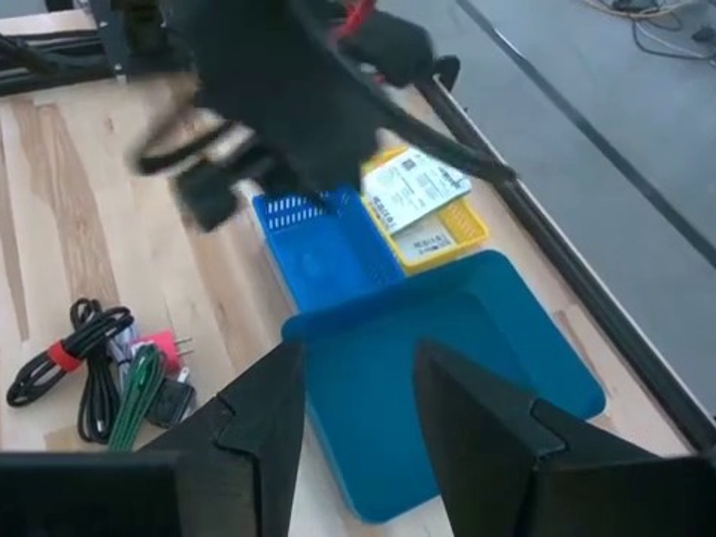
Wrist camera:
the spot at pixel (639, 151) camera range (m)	2.2
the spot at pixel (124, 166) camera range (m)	0.6
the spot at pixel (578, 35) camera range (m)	2.7
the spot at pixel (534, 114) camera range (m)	2.3
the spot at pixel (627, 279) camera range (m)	1.8
